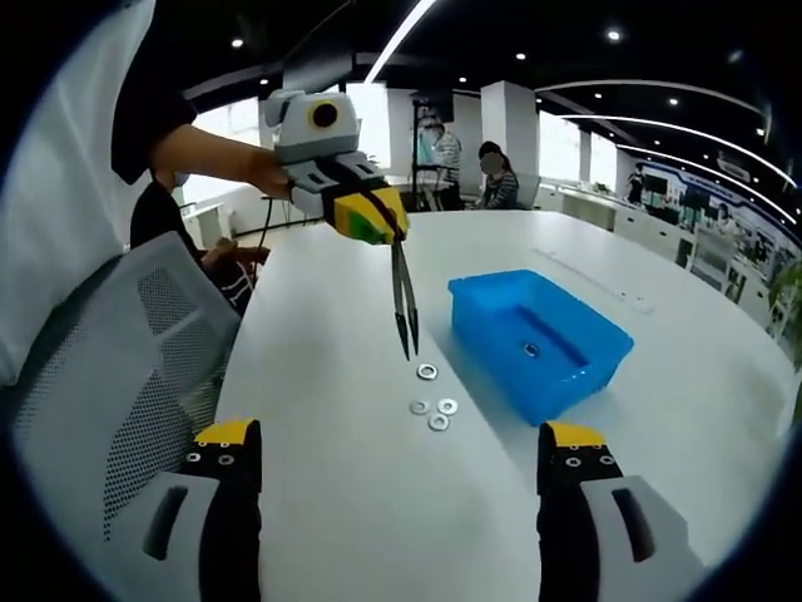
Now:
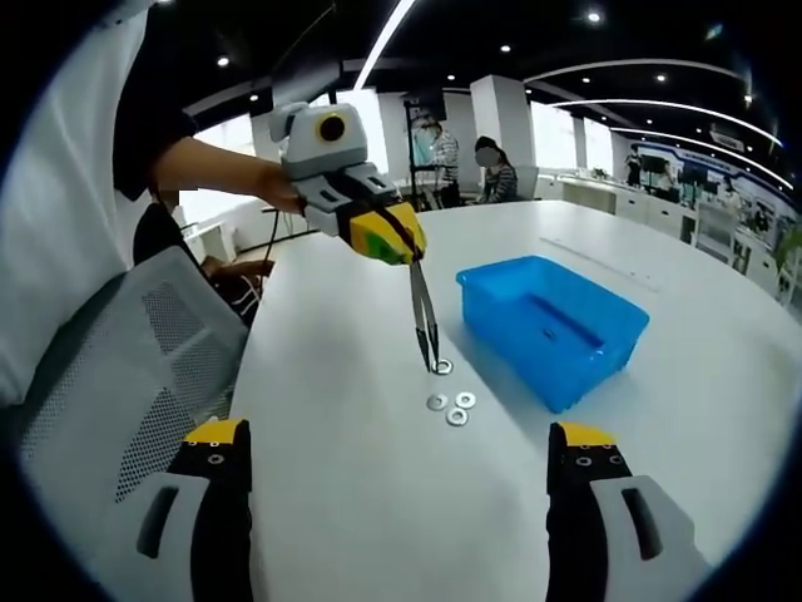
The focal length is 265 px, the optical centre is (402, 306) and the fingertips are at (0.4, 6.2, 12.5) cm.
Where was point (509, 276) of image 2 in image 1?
[500, 288]
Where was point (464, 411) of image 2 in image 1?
[445, 418]
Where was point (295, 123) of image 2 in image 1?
[289, 109]
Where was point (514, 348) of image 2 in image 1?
[499, 360]
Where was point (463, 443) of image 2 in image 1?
[443, 449]
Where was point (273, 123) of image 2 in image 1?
[269, 108]
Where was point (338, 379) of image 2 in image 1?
[324, 375]
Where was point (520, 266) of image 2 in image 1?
[511, 279]
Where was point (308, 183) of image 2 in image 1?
[298, 167]
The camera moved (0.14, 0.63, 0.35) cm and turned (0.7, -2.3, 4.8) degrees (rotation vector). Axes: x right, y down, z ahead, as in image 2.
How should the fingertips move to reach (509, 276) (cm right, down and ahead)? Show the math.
Match in image 1: (500, 288)
Lens distortion: small
Corrected for the turn = (500, 288) rotated by (-0.7, 2.3, -4.8) degrees = (510, 282)
Shift in y = 282 - 276 = 6 px, too small to triangulate
Depth ≈ 28.5 cm
Right of the camera ≈ 12.3 cm
Down from the camera ≈ -3.4 cm
Offset = (right, down, depth) - fingertips = (12.3, -3.4, 28.5) - (0.4, 6.2, 12.5) = (11.9, -9.6, 16.0) cm
Between the fingers? no
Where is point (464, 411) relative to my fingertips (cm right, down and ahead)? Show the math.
Match in image 1: (445, 418)
Lens distortion: small
Corrected for the turn = (445, 418) rotated by (-0.7, 2.3, -4.8) degrees = (466, 418)
Shift in y = 418 - 411 = 7 px, too small to triangulate
Depth ≈ 18.0 cm
Right of the camera ≈ 4.6 cm
Down from the camera ≈ 7.7 cm
Offset = (right, down, depth) - fingertips = (4.6, 7.7, 18.0) - (0.4, 6.2, 12.5) = (4.2, 1.5, 5.5) cm
Between the fingers? no
